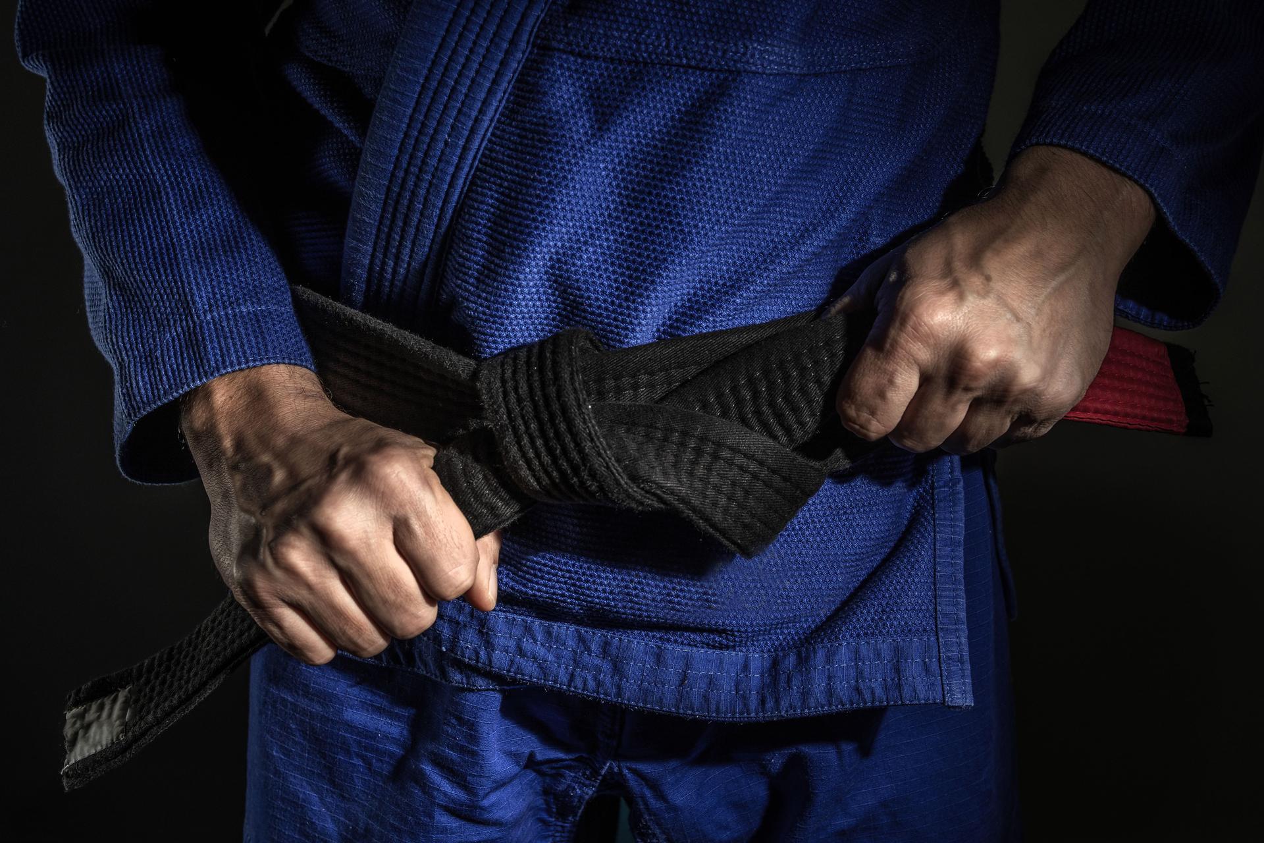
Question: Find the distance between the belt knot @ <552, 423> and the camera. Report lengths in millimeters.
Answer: Around 509 mm.

